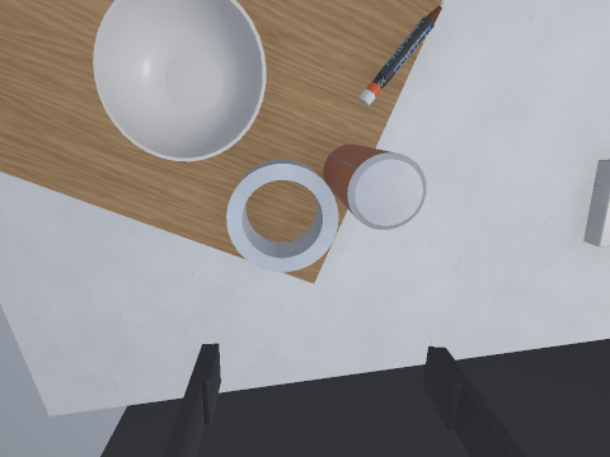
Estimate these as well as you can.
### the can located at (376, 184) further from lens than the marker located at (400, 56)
Nope.

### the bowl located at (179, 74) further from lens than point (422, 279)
Nope.

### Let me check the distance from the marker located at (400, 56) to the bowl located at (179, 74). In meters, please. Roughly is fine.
Just about 0.21 meters.

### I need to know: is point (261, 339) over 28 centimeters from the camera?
Yep.

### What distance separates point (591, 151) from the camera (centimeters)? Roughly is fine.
Maybe 39 centimeters.

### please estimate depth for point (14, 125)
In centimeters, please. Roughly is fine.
I'd estimate 33 centimeters.

